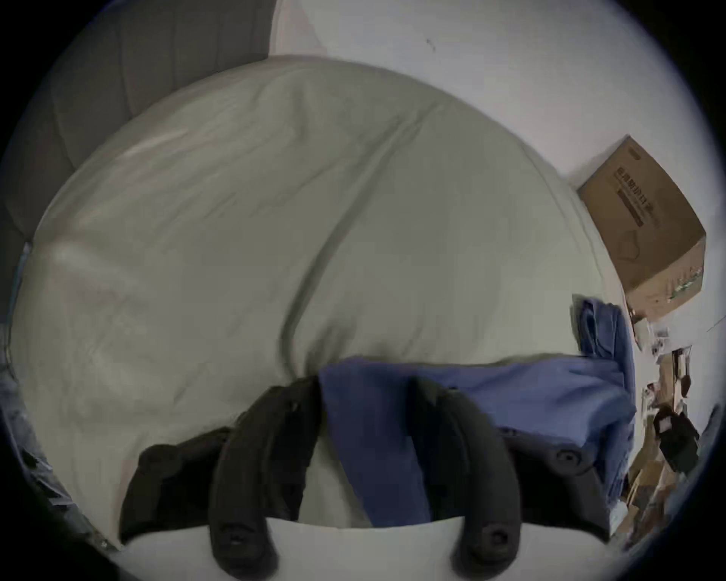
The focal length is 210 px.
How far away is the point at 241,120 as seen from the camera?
148 millimetres

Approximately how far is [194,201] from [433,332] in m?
0.166

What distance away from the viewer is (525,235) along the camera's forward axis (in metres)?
0.175

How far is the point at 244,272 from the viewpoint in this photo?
95 millimetres

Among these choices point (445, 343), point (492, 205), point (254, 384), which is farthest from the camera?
point (492, 205)

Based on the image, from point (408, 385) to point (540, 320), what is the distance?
125 millimetres

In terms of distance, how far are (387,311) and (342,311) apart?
0.87 inches

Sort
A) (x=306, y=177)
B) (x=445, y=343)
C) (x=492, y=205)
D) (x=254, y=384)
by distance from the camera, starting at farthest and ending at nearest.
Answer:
(x=492, y=205) → (x=306, y=177) → (x=445, y=343) → (x=254, y=384)

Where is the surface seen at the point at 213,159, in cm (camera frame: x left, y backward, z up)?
(11.7, -12.0, 10.3)

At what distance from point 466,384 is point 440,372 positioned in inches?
0.85

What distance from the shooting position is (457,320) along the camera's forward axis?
113 mm

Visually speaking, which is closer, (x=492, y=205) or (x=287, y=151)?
(x=287, y=151)

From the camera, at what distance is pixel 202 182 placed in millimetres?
110

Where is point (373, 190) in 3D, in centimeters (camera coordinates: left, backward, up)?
(-0.7, -13.9, 7.0)

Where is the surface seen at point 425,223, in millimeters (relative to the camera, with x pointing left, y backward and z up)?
(-42, -138, 46)

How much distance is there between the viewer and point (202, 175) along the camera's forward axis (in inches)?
4.43

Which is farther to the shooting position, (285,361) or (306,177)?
(306,177)

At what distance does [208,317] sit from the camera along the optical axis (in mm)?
83

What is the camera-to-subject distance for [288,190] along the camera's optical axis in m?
0.122

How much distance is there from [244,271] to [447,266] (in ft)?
0.379

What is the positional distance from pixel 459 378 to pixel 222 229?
15.7 cm

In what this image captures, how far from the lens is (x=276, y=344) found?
8.7 cm

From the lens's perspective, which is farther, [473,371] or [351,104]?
[351,104]
